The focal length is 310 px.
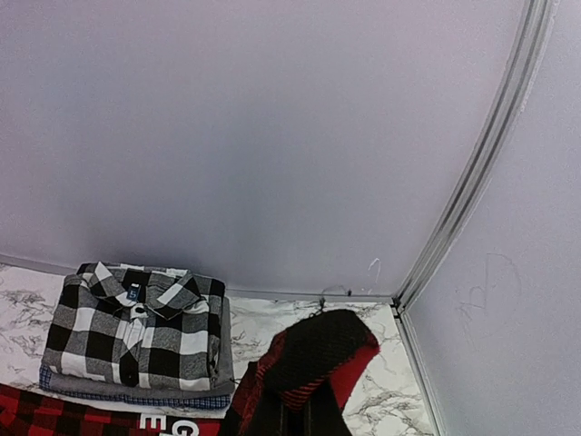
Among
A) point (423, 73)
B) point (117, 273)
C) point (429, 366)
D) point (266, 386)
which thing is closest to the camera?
point (266, 386)

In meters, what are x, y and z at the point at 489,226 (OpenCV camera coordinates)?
(0.334, 0.018, 0.431)

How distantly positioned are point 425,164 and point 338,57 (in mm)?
220

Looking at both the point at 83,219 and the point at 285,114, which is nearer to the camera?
the point at 285,114

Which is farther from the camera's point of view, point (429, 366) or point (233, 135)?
point (429, 366)

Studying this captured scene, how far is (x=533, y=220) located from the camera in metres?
0.342

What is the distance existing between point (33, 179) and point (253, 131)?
15.16 inches

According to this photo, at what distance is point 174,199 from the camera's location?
1.508 feet

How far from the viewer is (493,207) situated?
42.7 cm

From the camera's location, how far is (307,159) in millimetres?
441

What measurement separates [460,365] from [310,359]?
20.36 inches

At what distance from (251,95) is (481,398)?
1.860 feet

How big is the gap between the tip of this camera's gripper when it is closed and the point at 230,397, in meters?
0.360

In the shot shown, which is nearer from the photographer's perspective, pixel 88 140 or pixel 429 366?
pixel 88 140

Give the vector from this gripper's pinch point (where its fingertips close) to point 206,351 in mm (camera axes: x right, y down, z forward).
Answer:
(-97, 117, 265)

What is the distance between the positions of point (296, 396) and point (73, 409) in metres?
0.440

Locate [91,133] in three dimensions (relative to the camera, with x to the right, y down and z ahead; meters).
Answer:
(-0.277, -0.117, 0.384)

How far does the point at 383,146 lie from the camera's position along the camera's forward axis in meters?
0.436

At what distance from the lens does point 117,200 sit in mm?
450

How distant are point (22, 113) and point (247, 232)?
0.420m

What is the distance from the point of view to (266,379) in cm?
7.3

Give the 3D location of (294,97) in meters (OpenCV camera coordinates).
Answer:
(0.015, -0.153, 0.387)

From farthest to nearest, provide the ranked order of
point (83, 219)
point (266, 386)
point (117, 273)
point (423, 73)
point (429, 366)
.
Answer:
point (429, 366) → point (83, 219) → point (117, 273) → point (423, 73) → point (266, 386)

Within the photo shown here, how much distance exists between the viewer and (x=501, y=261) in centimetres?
39.7

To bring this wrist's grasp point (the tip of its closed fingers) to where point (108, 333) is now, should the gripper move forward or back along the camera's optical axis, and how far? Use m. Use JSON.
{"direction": "forward", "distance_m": 0.246}

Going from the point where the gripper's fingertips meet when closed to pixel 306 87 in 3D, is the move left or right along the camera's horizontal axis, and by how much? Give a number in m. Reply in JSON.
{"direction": "right", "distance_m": 0.029}

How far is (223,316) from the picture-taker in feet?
1.563
